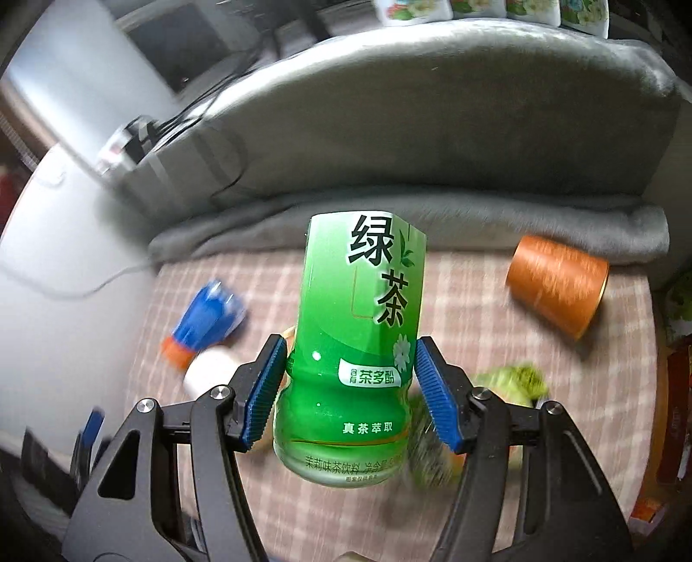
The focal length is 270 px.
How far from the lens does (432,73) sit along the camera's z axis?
0.474 ft

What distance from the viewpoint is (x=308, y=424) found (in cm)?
8.7

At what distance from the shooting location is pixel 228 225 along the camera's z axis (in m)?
0.35

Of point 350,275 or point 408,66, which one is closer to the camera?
point 350,275

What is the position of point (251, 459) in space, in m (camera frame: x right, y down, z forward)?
(-0.105, 0.205, 0.226)

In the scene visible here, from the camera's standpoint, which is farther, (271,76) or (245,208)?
(245,208)

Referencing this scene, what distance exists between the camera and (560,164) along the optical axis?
172 millimetres

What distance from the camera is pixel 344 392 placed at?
0.297 ft

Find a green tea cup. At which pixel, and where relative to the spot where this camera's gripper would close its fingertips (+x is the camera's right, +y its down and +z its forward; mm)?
(359, 346), offset (3, -10, -35)

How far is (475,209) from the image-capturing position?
0.21m

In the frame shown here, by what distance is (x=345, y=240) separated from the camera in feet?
0.35

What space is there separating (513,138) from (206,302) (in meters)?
0.34

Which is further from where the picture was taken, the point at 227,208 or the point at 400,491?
the point at 227,208

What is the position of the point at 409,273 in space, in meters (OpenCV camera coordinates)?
(0.025, 0.000, 0.107)

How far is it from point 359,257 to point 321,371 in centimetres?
4.6

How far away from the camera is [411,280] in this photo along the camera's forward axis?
107 mm

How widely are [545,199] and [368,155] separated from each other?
17.5 centimetres

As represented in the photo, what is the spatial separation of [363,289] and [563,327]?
0.18m
